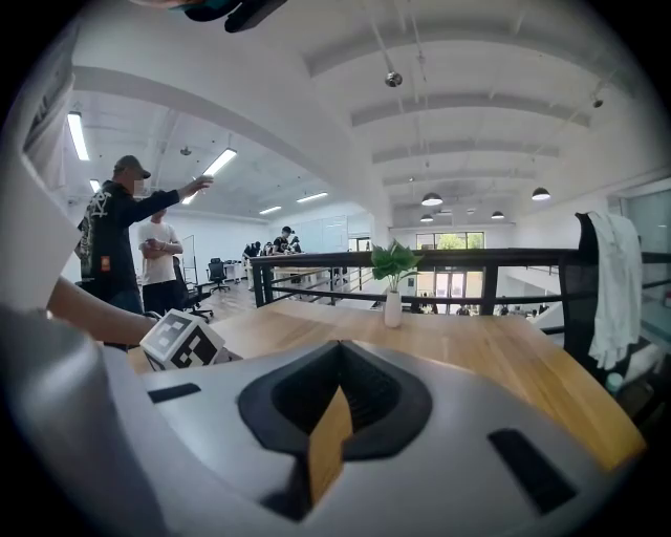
(1) Tell me whether the spot at x=462, y=284 is closer to the camera than the white vase at x=393, y=309. True or false?
Solution: false
(2) Of the two, the spot at x=291, y=334 and the spot at x=320, y=199, which one is farther back?
Solution: spot at x=320, y=199
(3) Pick the farther one: the spot at x=245, y=353 or the spot at x=461, y=136.
Solution: spot at x=461, y=136
